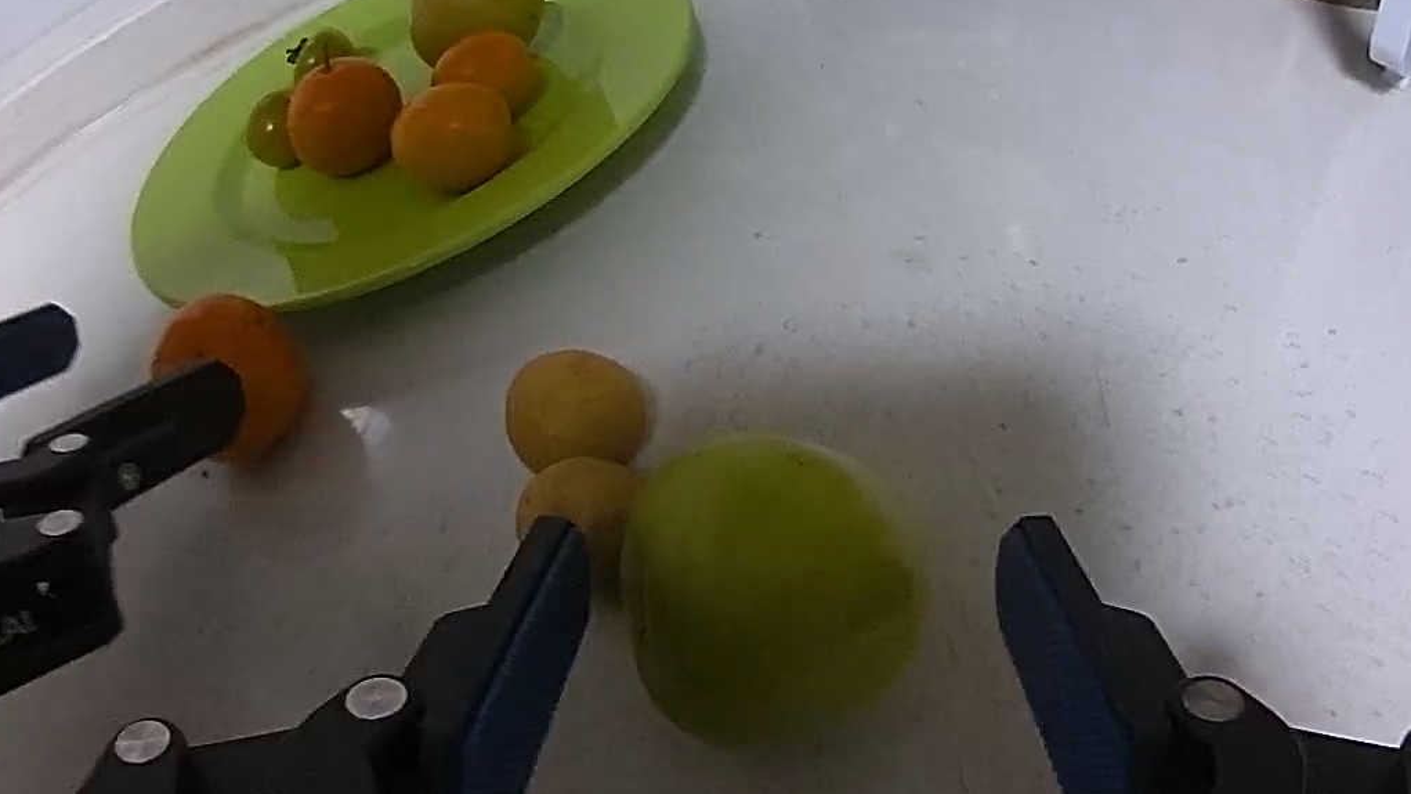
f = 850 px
Query: What depth would a depth sensor at the camera report for the orange at 224,327? I need it in centimetres. A rough figure will do.
Result: Close to 17 centimetres.
Query: What gripper opening do I need for the green apple at 769,583? I need it in centimetres. A rough figure will do.
Result: Something like 4 centimetres.
Query: the depth at the green plate? I need it in centimetres. A rough figure will do.
Result: Around 24 centimetres.
Query: How far is the green plate at 224,220 located from the green apple at 769,583? I need it in centimetres. A rough figure will do.
Result: About 24 centimetres, straight-line.
